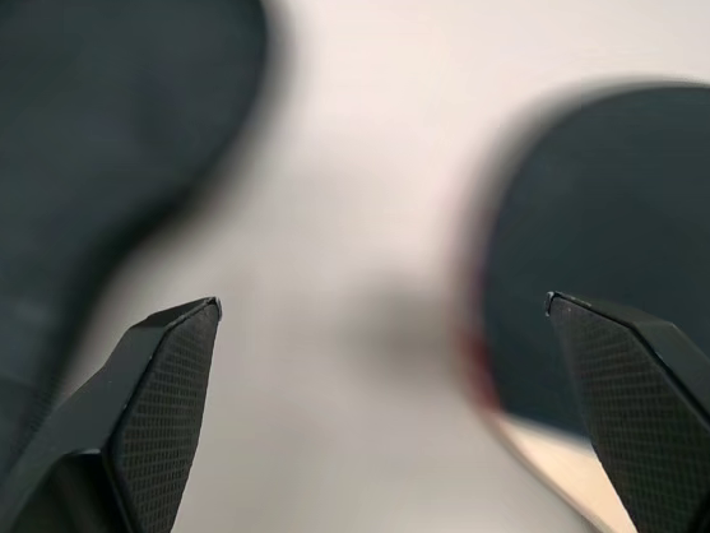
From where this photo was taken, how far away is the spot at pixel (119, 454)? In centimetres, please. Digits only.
5.9

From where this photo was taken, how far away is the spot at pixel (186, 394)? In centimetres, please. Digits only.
8.2

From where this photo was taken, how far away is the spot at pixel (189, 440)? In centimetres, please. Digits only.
8.2

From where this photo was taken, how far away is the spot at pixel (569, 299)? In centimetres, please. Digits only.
10.1

